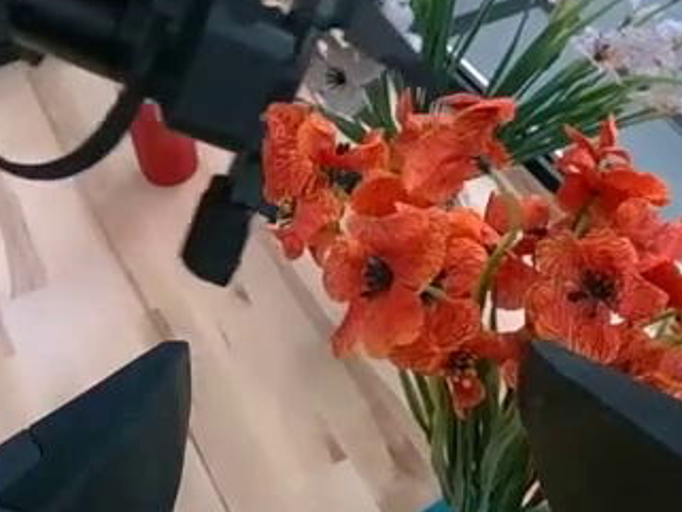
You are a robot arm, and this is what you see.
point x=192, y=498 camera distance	455 mm.
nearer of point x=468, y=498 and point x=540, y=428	Point x=540, y=428.
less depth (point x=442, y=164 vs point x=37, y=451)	Point x=37, y=451.
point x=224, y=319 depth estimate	532 mm.
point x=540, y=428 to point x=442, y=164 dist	103 mm.
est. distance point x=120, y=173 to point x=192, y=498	302 mm.
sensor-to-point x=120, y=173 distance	614 mm.
